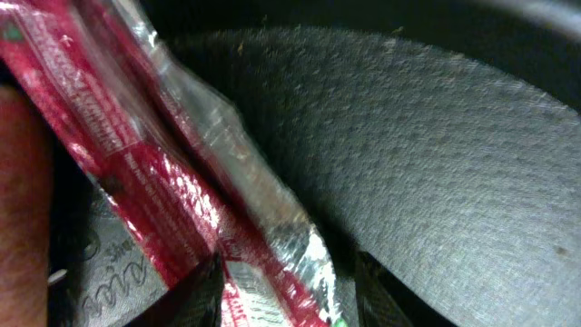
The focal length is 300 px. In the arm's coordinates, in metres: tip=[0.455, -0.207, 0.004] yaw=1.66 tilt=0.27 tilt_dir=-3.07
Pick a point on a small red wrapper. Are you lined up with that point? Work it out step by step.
Small red wrapper: pixel (136, 182)
Where the gripper would land: (289, 263)
Error right in the image ~ -0.053 m
Error up in the image ~ 0.026 m
Image right, in the arm's axes = (cos(yaw), sin(yaw)) = (cos(1.66), sin(1.66)) = (-0.089, 0.996)
Image up, in the arm's axes = (-sin(yaw), cos(yaw)) = (-0.996, -0.089)
Move = error right * image right + error up * image up = -0.053 * (-0.089, 0.996) + 0.026 * (-0.996, -0.089) = (-0.021, -0.055) m
Target = tip + move = (0.455, -0.207) + (-0.021, -0.055) = (0.434, -0.262) m
Distance to move = sqrt((-0.021)**2 + (-0.055)**2) = 0.059 m
Lined up (within 0.02 m)? 0.059 >= 0.02, so no
